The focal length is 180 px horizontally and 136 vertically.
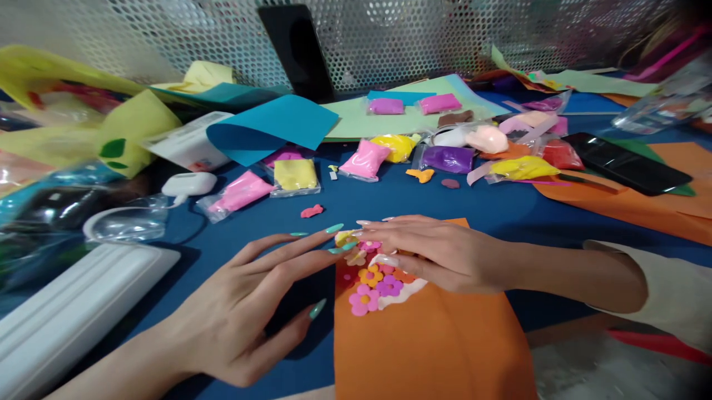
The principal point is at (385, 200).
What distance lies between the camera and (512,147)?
0.25 metres

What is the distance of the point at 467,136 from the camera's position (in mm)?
255

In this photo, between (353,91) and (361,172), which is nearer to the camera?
(361,172)

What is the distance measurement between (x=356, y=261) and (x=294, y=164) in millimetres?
195

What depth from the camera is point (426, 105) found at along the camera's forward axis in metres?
0.33

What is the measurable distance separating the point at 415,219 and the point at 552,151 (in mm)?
251

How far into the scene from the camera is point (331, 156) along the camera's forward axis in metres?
0.28

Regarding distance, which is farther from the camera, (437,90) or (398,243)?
(437,90)

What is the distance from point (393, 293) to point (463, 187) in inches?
7.06

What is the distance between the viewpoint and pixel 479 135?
249 mm

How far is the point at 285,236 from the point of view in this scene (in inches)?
6.08

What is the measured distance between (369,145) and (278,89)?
0.827 feet

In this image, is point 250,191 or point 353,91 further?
point 353,91

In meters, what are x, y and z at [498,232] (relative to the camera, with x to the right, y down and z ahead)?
(0.124, 0.047, 0.193)

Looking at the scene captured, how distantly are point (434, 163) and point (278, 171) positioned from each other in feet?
0.71

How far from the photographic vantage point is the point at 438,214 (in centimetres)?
20.6

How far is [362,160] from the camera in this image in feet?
0.76

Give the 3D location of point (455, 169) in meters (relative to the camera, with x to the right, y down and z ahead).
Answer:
(0.098, -0.056, 0.246)

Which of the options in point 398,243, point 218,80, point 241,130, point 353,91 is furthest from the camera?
point 353,91

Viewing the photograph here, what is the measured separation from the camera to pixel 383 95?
38.2 centimetres

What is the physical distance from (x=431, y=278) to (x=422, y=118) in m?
0.34

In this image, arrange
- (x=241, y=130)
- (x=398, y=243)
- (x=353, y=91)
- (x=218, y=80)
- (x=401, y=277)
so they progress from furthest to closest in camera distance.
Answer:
(x=353, y=91) > (x=218, y=80) > (x=241, y=130) > (x=401, y=277) > (x=398, y=243)

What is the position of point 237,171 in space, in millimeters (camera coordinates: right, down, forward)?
(-227, -58, 273)
